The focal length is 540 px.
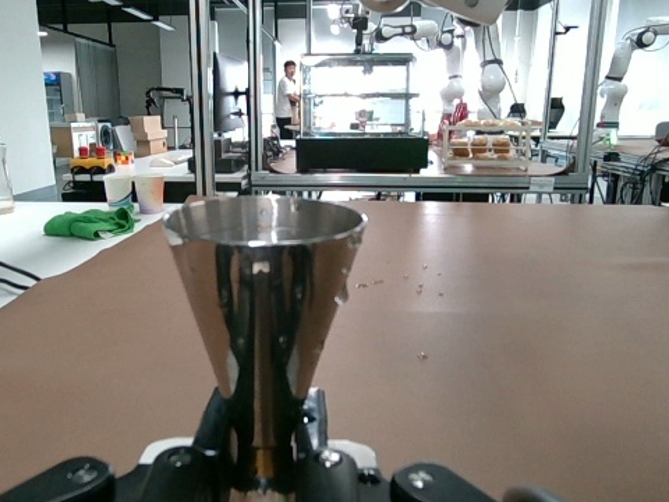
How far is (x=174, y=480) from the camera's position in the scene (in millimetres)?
114

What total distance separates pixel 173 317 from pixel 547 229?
75.4 cm

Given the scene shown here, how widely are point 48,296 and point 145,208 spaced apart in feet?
2.000

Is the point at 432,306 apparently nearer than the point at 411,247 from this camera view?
Yes

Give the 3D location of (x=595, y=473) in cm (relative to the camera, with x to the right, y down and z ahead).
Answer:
(16.4, 14.0, 35.3)

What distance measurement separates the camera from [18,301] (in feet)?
2.059

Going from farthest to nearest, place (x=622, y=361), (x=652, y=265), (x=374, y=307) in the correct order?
(x=652, y=265)
(x=374, y=307)
(x=622, y=361)

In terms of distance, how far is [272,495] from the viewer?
0.132m

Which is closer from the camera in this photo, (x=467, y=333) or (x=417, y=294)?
(x=467, y=333)

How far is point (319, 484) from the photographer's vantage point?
114mm

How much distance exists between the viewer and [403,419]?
1.338 ft

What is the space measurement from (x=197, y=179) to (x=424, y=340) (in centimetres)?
95.2

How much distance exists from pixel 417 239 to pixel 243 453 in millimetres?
854

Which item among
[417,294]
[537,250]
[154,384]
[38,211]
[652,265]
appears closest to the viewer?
[154,384]

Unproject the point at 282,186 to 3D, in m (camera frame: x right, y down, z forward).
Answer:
(-0.191, -0.235, 1.943)

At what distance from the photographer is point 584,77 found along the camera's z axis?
6.114ft

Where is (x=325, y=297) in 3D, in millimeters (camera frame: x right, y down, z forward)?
(-2, 10, 116)

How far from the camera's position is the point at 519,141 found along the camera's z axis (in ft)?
7.280

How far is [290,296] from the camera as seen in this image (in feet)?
0.363

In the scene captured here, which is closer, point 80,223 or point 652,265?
point 652,265

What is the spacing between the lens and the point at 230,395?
4.94 inches

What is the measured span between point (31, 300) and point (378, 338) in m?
0.421

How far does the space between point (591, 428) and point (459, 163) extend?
1916 mm
